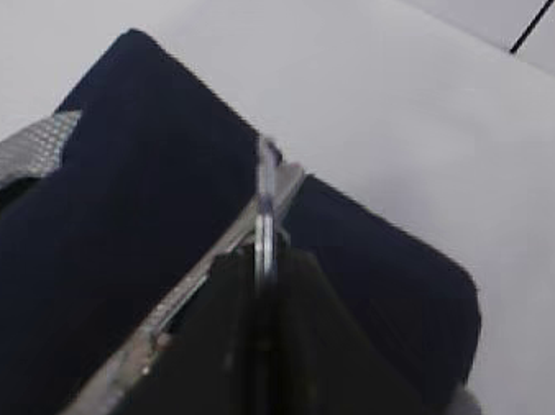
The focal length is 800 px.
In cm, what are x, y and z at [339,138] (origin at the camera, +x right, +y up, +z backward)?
(3.4, 3.8, -44.5)

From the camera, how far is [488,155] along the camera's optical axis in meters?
0.458

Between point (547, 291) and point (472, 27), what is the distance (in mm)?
165

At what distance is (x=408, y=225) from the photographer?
1.411ft

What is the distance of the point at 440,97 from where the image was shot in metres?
0.469

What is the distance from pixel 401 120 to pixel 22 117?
20.8cm

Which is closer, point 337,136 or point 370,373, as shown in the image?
point 370,373

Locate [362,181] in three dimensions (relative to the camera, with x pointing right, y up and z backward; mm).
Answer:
(46, 14, -436)

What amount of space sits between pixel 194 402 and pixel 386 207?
14.11 inches

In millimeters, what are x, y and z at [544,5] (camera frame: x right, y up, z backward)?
(149, 113, -446)

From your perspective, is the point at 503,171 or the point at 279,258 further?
the point at 503,171

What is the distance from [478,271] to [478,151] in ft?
0.238

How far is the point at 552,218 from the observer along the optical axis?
1.468 ft

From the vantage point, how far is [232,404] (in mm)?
81

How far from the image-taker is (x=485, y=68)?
0.485 metres

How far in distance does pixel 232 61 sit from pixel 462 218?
0.155 metres

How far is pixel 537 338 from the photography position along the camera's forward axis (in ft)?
1.365

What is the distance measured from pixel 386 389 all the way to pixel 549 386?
0.352 meters

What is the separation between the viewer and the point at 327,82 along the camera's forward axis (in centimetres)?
45.9

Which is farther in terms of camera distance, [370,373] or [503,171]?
[503,171]

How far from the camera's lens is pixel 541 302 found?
0.425 meters
